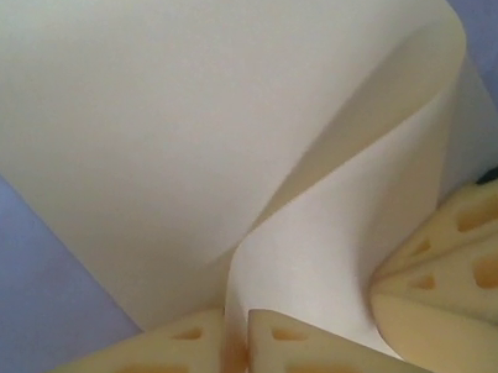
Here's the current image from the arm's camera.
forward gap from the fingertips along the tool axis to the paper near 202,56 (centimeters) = 2.2
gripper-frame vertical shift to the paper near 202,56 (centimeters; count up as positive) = 4.8
